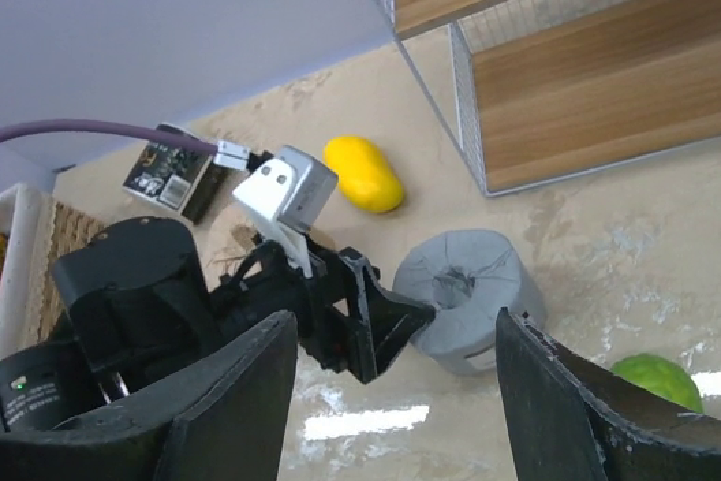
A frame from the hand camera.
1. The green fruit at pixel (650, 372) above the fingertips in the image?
no
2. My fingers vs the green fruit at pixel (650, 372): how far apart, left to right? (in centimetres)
right by 18.5 cm
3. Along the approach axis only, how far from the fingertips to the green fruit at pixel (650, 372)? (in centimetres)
10.3 cm
